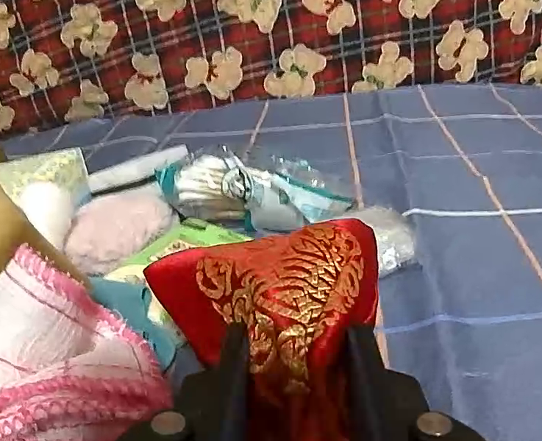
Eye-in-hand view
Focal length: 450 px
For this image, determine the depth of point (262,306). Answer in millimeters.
117

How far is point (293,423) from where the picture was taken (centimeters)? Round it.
10

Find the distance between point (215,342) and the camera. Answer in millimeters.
132

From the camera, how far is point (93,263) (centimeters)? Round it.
23

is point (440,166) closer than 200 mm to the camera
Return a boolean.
False

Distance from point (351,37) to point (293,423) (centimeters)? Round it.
48

